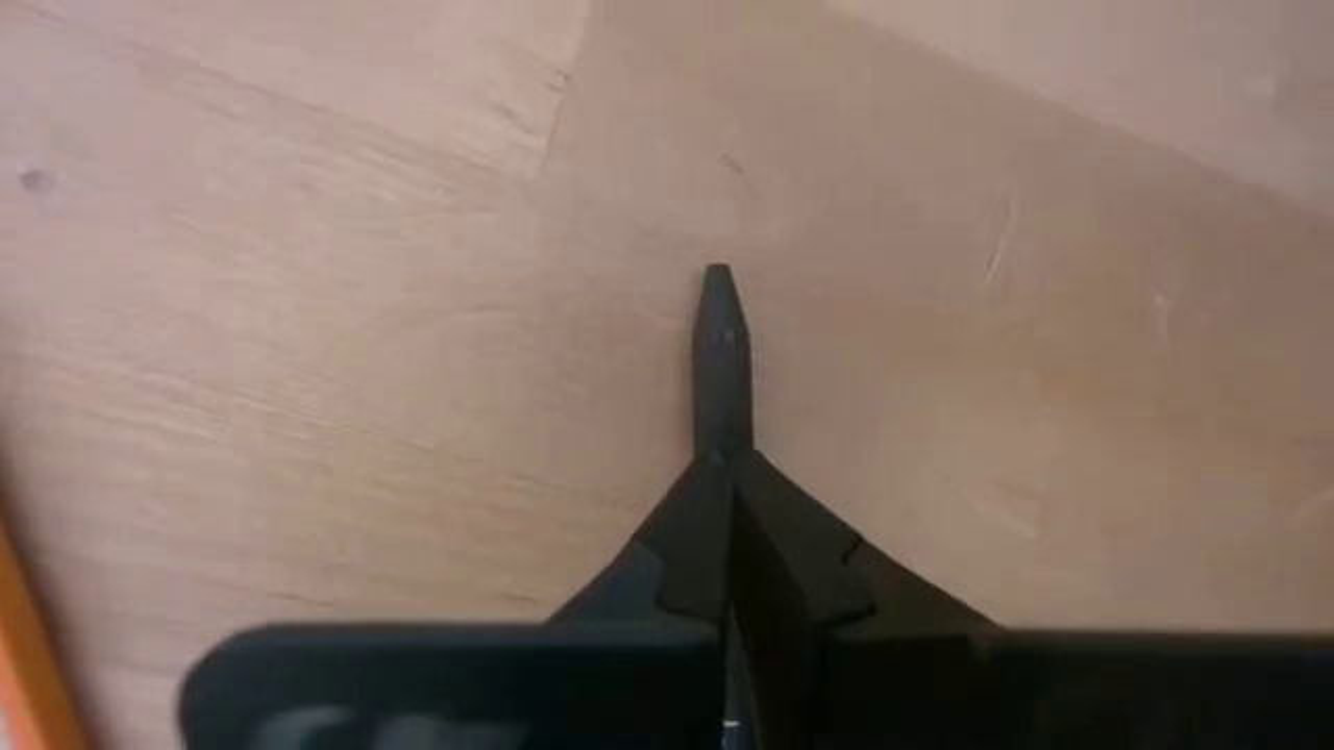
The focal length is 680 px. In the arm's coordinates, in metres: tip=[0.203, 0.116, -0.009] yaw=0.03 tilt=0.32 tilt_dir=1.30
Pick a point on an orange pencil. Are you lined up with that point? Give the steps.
Orange pencil: pixel (38, 719)
Spot straight below the gripper: (723, 481)
Offset right in the picture: about -0.102 m
Offset up in the picture: about -0.032 m
Picture right, in the arm's axes = (cos(yaw), sin(yaw)) = (cos(0.03), sin(0.03)) = (1.000, 0.030)
Picture up, in the arm's axes = (-sin(yaw), cos(yaw)) = (-0.030, 1.000)
Move = offset right * picture right + offset up * picture up = -0.102 * (1.000, 0.030) + (-0.032) * (-0.030, 1.000) = (-0.101, -0.035) m
Target = tip + move = (0.203, 0.116) + (-0.101, -0.035) = (0.102, 0.081) m
Distance to move = sqrt((-0.101)^2 + (-0.035)^2) = 0.107 m
Lined up (within 0.02 m)? 0.107 >= 0.02, so no
